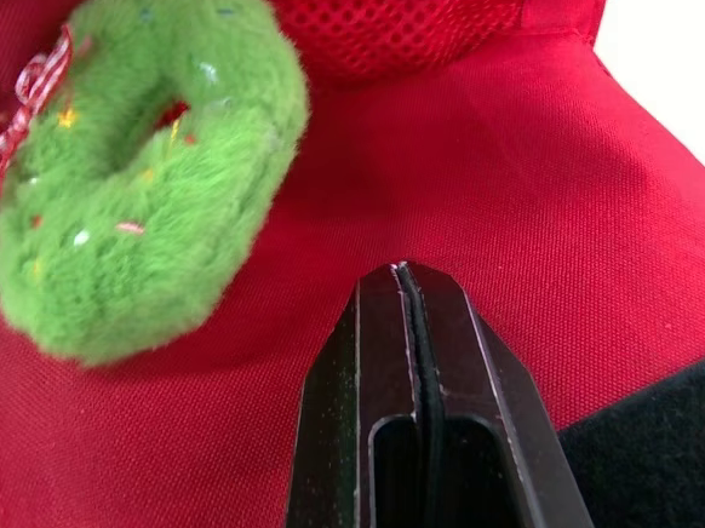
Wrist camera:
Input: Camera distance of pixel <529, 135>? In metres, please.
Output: 0.12m
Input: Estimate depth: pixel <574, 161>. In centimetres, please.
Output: 11cm
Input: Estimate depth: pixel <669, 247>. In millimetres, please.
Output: 101mm
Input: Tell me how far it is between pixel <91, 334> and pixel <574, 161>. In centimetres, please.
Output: 11cm
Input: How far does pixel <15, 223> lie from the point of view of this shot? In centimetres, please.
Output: 7cm
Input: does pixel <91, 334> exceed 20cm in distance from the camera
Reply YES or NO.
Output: NO
